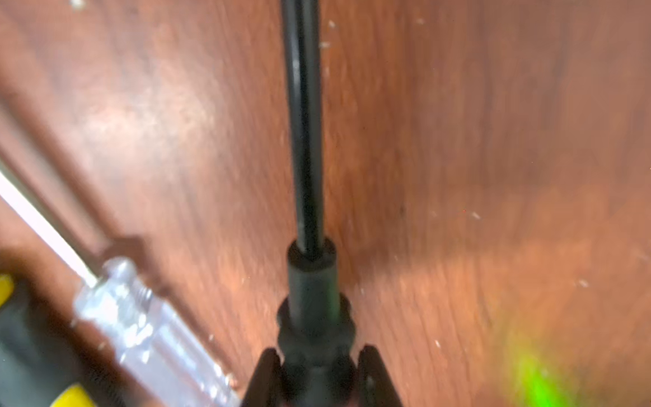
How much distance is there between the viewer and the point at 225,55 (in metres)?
0.068

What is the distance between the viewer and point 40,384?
11.3 cm

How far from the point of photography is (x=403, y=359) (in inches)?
5.28

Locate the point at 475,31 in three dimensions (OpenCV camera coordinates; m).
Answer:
(0.028, -0.030, 0.066)

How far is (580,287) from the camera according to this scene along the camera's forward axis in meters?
0.114

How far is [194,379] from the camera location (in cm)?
12.7

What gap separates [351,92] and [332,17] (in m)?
0.014

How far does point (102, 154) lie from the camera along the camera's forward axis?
8.0 centimetres

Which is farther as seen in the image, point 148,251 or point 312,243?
point 148,251

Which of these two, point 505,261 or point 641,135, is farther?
point 505,261

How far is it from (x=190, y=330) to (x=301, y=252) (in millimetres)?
60

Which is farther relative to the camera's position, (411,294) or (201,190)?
(411,294)

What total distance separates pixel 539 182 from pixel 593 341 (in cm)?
7.5

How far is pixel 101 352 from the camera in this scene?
0.413 feet

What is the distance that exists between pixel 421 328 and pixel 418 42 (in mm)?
87

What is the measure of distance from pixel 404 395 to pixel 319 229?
0.100m

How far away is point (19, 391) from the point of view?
0.111 metres

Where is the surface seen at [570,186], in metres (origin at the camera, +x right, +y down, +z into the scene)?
(0.059, -0.004, 0.090)

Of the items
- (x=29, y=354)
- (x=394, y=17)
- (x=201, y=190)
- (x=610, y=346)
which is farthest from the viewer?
(x=610, y=346)

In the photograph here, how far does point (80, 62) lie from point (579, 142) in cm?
10.3

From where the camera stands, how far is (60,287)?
0.106 metres

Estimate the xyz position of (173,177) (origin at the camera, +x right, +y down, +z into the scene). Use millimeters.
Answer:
(-34, -6, 84)

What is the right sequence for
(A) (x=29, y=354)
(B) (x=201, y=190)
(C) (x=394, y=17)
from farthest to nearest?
(A) (x=29, y=354), (B) (x=201, y=190), (C) (x=394, y=17)
